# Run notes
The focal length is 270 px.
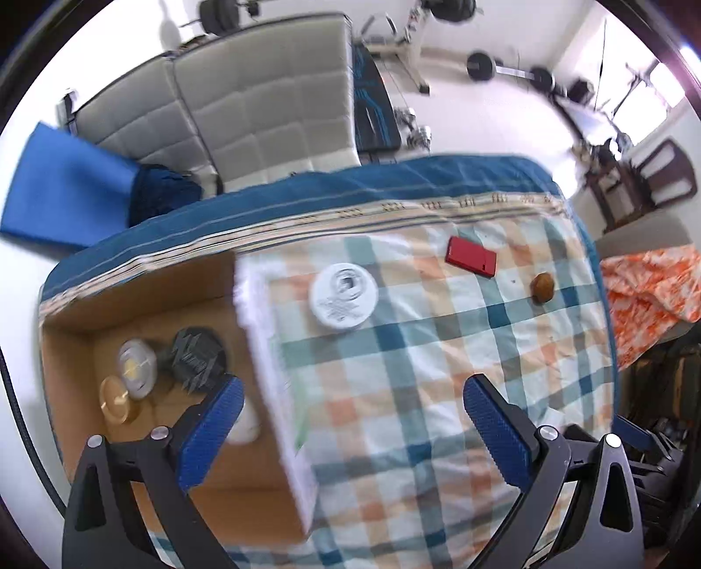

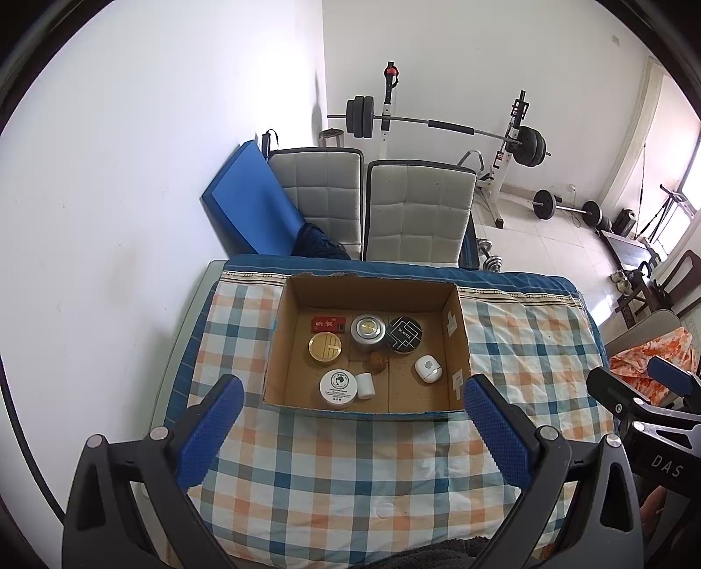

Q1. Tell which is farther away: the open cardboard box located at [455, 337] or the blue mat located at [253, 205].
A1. the blue mat

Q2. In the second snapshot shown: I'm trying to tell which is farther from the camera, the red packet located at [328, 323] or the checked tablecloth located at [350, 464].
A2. the red packet

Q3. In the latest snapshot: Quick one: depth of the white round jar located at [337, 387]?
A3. 0.46 metres

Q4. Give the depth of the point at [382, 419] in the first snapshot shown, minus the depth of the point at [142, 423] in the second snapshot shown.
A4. -0.15 metres

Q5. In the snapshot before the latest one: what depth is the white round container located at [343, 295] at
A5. 0.27 metres

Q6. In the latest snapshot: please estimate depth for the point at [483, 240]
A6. 1.67 metres

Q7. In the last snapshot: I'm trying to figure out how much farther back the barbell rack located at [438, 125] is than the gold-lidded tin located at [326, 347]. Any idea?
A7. 1.02 metres

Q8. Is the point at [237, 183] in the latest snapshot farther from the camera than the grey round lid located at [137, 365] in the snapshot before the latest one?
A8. yep

